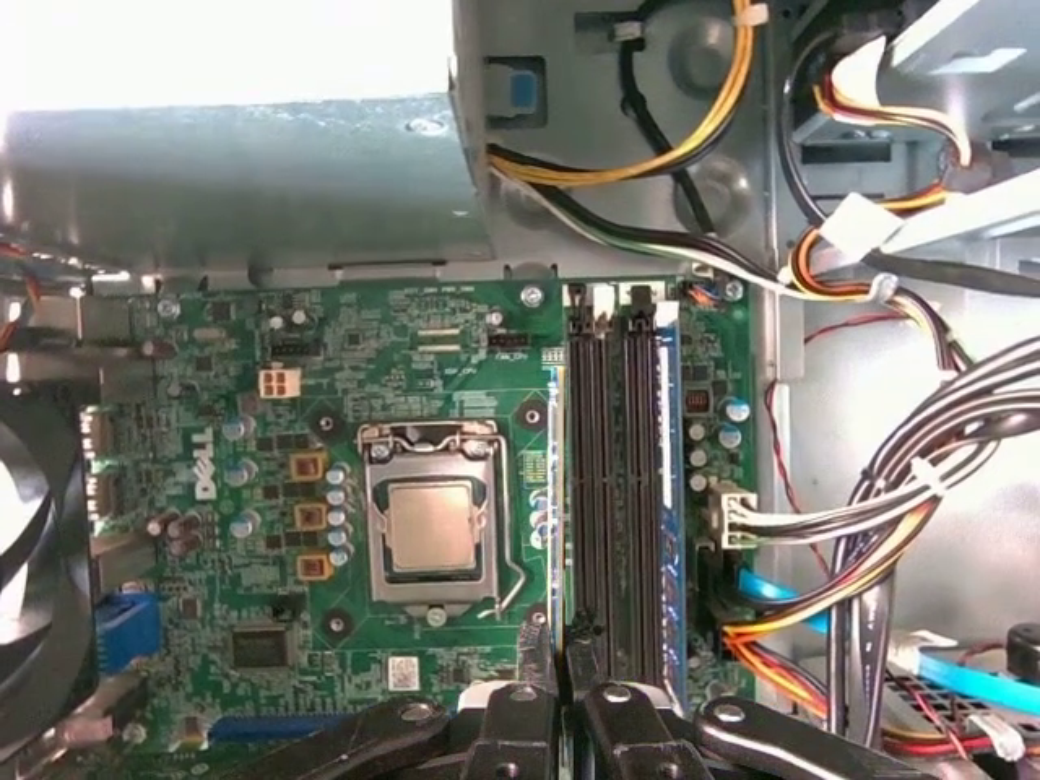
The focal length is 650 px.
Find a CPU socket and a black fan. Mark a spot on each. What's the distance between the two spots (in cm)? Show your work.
CPU socket: pixel (434, 475), depth ≈ 23.1 cm
Black fan: pixel (49, 667), depth ≈ 17.4 cm
Gap across the image ≈ 10.9 cm
Depth gap = 23.1 - 17.4 = 5.7 cm
Distance = √(gap across the image² + depth gap²) = √(10.9² + 5.7²) = 12.3 cm
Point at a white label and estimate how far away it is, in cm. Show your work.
Pixel: (203, 470)
Edge pixels: (202, 433), (205, 499)
Size in pixels = √((205 - 202)² + (499 - 433)²) = 66 px
Actual size ≈ 2.5 cm
Distance from the camera = focal length × actual size / size in pixels = 650 × 2.5 / 66 = 24.6 cm
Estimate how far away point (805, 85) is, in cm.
20.2
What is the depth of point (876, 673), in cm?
17.9
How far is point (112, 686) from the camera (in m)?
0.23
